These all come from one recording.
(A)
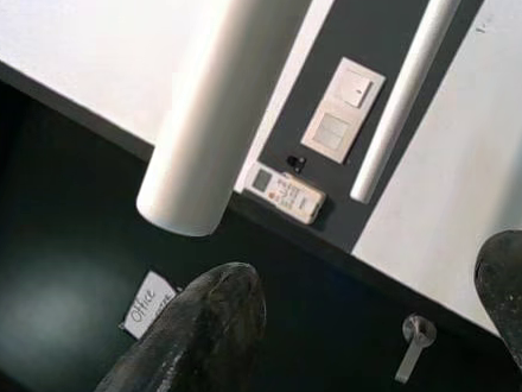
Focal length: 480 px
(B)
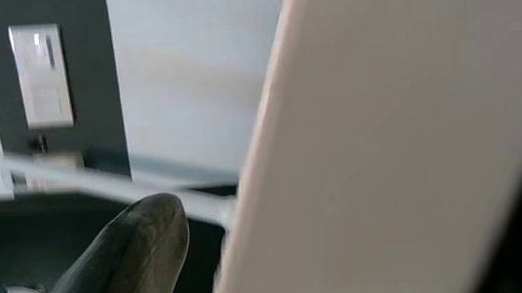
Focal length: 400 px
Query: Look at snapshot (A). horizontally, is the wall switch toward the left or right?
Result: right
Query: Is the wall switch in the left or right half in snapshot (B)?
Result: left
